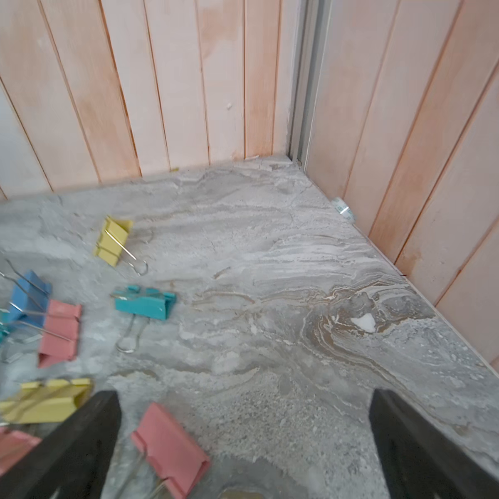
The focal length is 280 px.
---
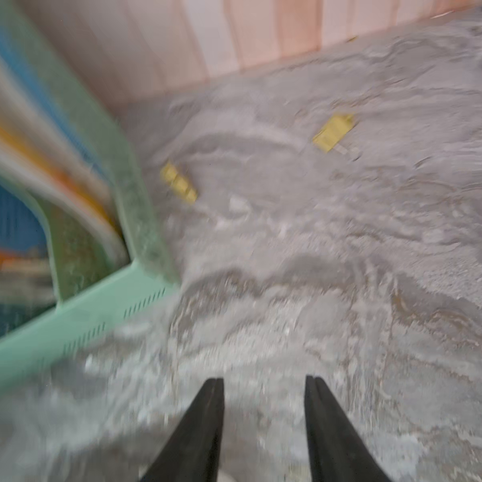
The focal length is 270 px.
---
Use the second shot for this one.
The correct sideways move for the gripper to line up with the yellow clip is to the right.
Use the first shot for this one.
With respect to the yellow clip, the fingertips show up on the right side of the frame.
